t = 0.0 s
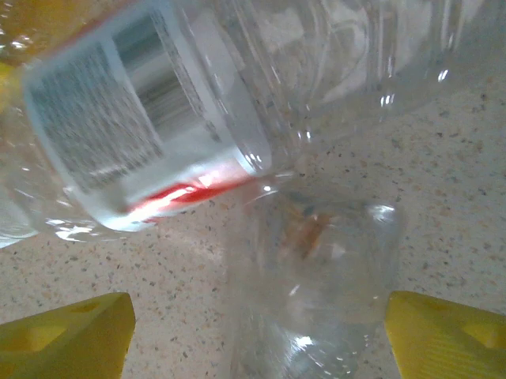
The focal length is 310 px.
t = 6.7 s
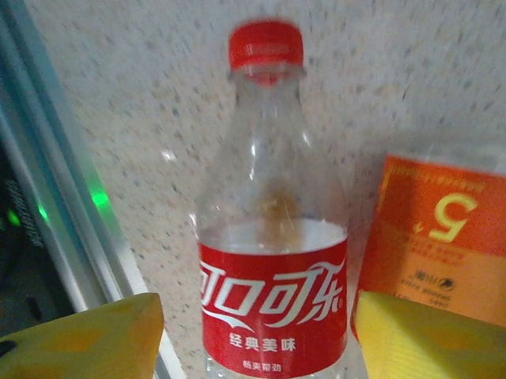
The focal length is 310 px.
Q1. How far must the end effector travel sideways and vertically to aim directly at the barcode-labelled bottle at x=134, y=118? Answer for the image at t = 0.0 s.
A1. 3.1 cm left, 5.5 cm up

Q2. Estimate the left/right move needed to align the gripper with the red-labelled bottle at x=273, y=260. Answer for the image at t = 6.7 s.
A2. 0.5 cm right

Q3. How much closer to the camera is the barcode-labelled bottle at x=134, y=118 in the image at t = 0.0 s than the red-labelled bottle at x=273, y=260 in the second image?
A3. 2.8 cm

